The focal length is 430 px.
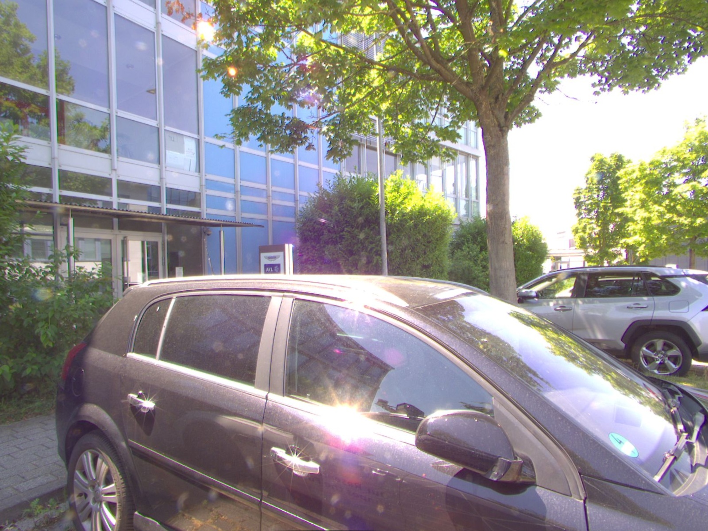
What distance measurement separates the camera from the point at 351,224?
1109 centimetres

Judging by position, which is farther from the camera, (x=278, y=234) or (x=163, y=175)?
(x=278, y=234)

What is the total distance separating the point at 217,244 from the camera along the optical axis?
1171cm

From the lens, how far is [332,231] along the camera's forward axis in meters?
11.2

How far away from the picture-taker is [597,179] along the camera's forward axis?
25.7m

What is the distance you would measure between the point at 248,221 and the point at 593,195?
21.7 m

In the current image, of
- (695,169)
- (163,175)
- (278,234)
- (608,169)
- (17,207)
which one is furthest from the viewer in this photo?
(608,169)

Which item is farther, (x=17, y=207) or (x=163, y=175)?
(x=163, y=175)

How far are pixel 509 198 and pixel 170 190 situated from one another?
29.0ft

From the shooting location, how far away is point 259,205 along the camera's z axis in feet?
42.6

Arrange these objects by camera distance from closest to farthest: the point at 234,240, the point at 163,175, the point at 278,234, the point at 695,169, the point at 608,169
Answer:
the point at 163,175
the point at 234,240
the point at 278,234
the point at 695,169
the point at 608,169

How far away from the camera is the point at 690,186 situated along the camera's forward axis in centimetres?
2014

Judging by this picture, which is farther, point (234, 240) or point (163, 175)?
point (234, 240)

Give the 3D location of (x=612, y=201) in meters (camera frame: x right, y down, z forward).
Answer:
(14.49, -3.48, 25.57)

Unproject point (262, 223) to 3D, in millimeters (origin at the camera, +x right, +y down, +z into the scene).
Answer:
(-2801, -1229, 13053)

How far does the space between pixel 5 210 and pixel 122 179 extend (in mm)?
5431

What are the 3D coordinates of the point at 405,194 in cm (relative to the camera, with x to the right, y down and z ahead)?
(133, -177, 1146)

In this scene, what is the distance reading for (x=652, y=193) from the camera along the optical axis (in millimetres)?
21637

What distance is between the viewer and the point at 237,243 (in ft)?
40.2

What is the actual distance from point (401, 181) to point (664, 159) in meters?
16.0

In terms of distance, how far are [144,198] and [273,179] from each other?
3.82 meters

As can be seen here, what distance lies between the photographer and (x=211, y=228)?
11488 mm

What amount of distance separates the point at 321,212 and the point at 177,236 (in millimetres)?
4166
